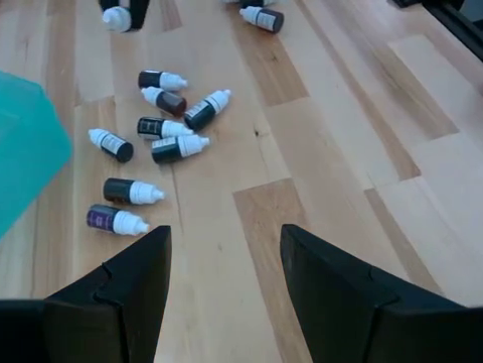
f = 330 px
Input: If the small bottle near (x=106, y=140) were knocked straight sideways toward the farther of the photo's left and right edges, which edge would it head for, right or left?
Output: Right
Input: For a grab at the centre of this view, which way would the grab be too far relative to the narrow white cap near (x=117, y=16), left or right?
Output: Right
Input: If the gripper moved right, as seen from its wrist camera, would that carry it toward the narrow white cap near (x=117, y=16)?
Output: No
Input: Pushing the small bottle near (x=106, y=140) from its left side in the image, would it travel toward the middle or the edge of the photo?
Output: The middle
